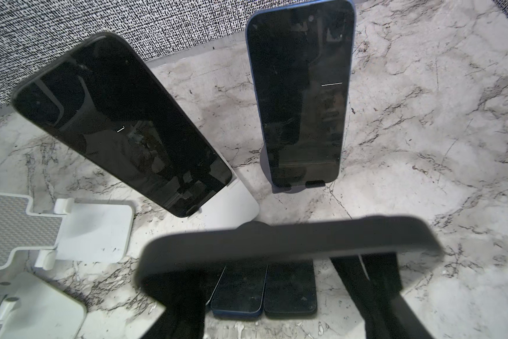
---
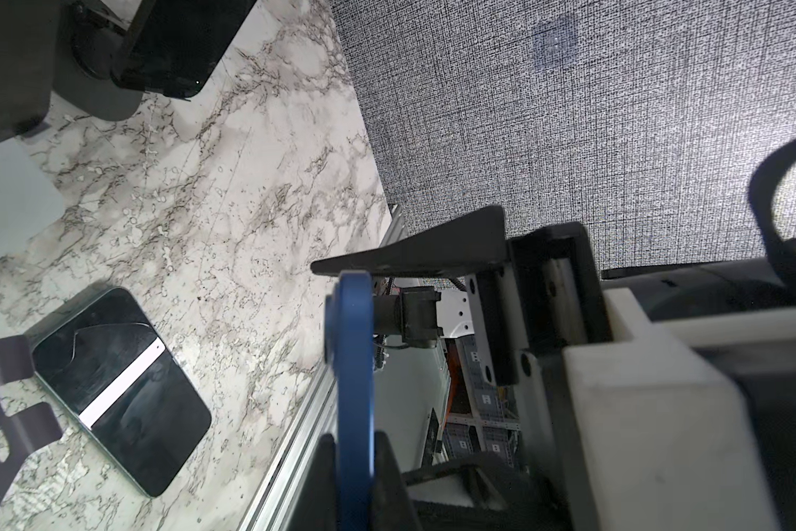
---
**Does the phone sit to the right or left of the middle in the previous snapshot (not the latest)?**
left

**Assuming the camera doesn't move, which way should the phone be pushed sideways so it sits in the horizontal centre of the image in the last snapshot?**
right

